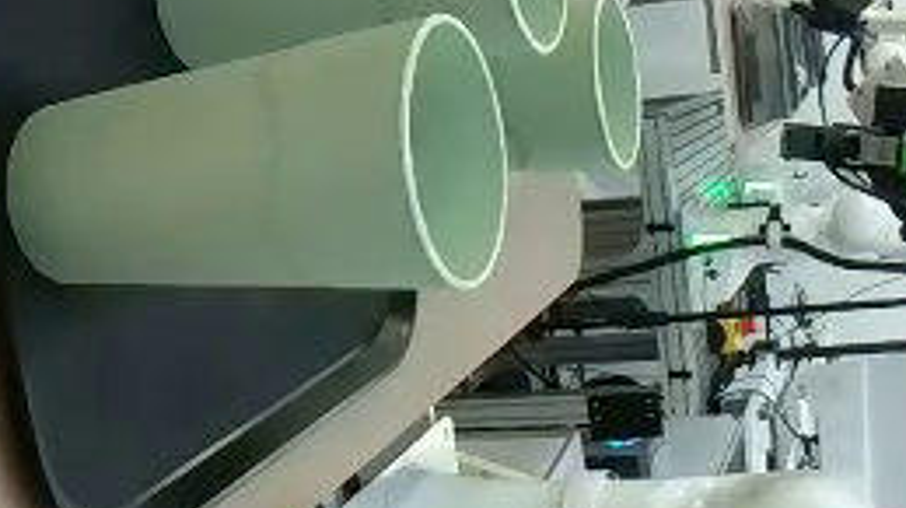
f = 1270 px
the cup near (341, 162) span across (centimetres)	7
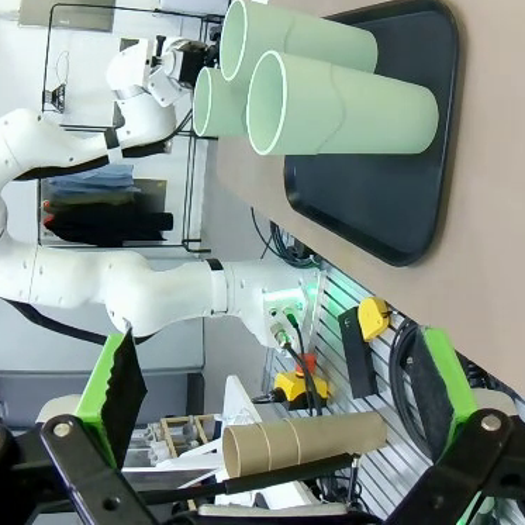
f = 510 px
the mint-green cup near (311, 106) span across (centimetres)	7
